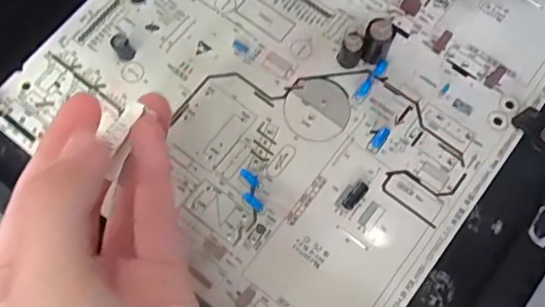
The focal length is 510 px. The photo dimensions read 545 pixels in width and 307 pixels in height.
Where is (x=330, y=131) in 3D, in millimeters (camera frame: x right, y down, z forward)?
(26, -10, 226)

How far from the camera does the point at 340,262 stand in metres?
0.210

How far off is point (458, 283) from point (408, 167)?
0.169 feet

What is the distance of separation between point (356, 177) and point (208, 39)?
0.308ft

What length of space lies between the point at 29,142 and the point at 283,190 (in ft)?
0.376

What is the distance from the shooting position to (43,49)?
0.785 feet

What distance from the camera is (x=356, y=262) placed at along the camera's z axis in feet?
0.689

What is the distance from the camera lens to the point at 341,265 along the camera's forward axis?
21.0 cm

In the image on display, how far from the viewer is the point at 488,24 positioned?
0.241 meters

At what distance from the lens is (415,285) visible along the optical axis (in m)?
0.208

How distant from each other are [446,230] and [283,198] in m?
0.069

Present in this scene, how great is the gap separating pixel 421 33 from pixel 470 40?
0.074 feet

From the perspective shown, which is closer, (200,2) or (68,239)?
(68,239)

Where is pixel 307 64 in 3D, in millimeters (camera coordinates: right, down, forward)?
(16, -41, 235)

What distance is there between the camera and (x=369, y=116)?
0.228 metres

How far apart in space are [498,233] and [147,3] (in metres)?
0.189

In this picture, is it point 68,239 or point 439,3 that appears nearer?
point 68,239

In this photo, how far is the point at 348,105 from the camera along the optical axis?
229mm

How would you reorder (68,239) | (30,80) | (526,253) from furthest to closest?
1. (30,80)
2. (526,253)
3. (68,239)

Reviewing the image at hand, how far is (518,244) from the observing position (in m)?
0.212

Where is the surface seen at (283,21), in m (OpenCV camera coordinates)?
(0.005, -0.062, 0.243)

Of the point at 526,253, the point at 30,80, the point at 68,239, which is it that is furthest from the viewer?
the point at 30,80
